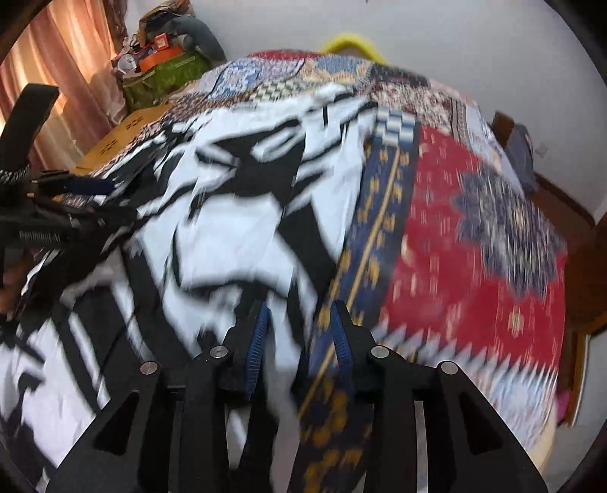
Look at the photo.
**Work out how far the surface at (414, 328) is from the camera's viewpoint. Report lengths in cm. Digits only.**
10.8

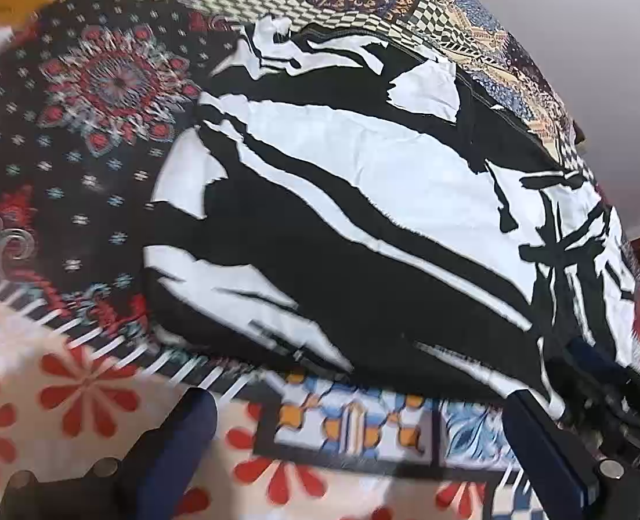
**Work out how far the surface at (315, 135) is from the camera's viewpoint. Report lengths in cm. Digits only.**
17.5

